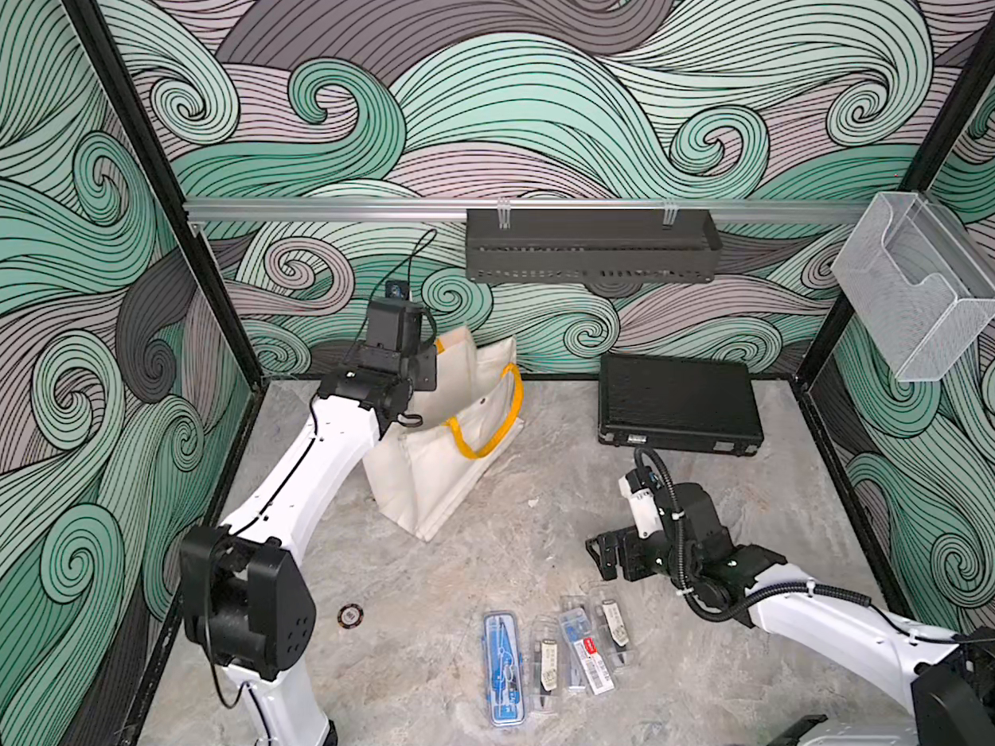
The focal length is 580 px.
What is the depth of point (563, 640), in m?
0.85
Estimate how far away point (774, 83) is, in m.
0.85
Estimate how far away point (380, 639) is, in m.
0.88
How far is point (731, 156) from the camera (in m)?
0.92
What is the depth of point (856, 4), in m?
0.75
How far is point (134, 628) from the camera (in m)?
0.88
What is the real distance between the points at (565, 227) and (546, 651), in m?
0.68
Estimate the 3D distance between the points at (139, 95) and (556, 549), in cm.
94.0
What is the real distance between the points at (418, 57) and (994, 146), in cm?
81.3
